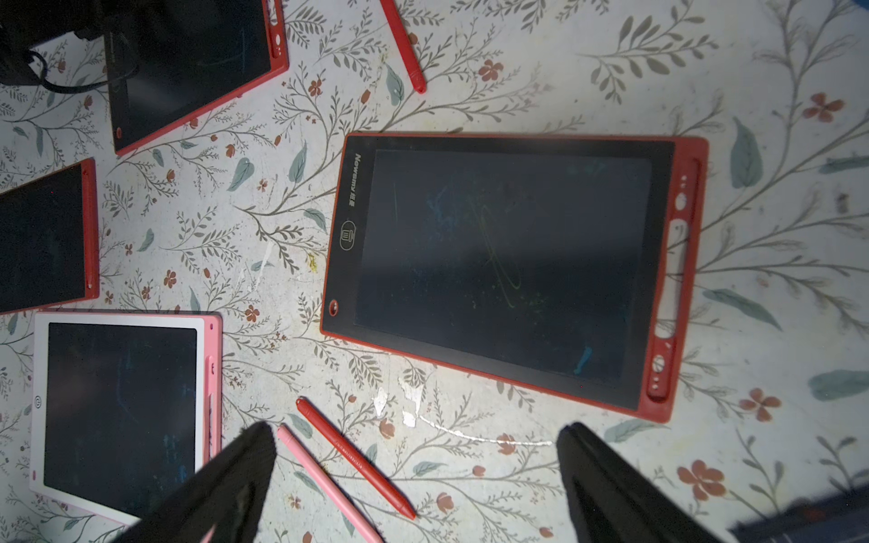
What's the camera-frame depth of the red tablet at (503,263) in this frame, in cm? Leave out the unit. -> 19.1
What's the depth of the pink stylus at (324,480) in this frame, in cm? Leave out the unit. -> 22.6
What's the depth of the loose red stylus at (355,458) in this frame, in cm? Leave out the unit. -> 21.8
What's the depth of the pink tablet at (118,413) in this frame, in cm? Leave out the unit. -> 29.7
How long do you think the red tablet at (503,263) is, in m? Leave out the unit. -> 0.226
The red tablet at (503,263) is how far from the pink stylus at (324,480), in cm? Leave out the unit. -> 19.7
